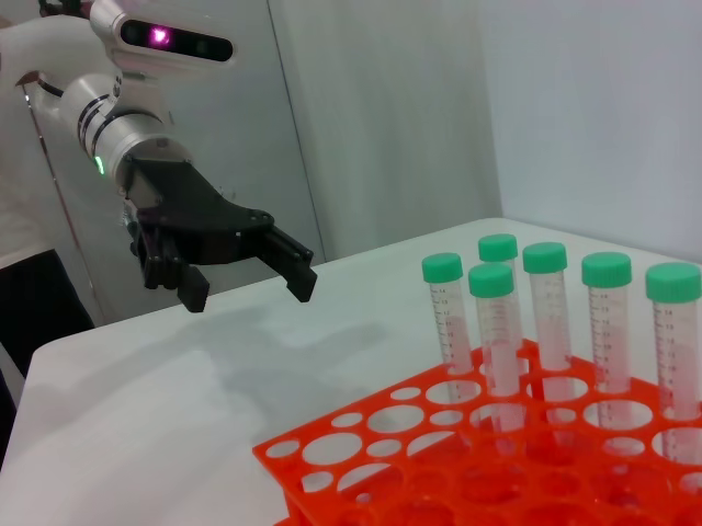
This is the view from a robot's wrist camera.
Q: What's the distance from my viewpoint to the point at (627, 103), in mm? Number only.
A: 663
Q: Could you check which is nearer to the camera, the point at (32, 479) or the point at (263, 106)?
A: point at (32, 479)
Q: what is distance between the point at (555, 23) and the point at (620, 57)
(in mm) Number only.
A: 104
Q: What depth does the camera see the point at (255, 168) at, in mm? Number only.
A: 2239
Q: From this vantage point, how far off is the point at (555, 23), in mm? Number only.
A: 730
